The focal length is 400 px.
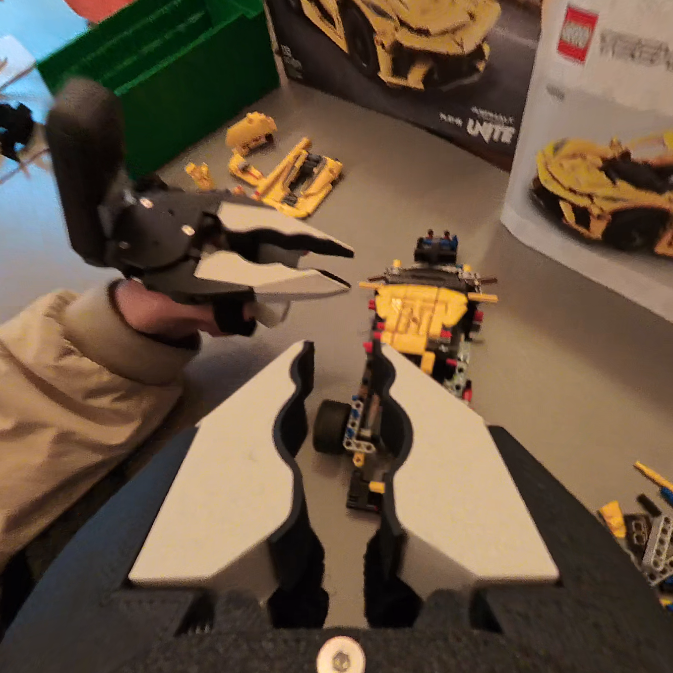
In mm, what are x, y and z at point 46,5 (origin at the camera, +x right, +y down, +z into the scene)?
(-675, -761, 1072)

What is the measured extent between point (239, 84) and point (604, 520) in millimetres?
676

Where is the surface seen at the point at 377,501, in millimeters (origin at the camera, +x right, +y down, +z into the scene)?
(33, 129, 295)

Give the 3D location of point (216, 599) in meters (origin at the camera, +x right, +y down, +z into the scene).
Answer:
(-0.019, 0.042, 0.059)

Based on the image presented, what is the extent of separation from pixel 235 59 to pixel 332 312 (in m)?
0.41

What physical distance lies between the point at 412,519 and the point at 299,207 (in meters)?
0.47

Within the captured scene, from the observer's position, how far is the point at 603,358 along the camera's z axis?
1.059 feet

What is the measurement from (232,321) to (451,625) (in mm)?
267

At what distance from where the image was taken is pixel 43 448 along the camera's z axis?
0.31 metres

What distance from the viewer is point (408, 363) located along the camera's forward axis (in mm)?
118

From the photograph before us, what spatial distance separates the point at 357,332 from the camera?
1.294 feet

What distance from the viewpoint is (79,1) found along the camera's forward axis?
33.69 inches

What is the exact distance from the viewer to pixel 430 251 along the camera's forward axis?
39.7cm

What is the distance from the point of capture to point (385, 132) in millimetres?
543

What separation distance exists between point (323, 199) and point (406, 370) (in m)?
0.43

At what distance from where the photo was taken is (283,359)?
12.1 cm

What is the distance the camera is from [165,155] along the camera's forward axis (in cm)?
61.5

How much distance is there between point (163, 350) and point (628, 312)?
39.4 centimetres
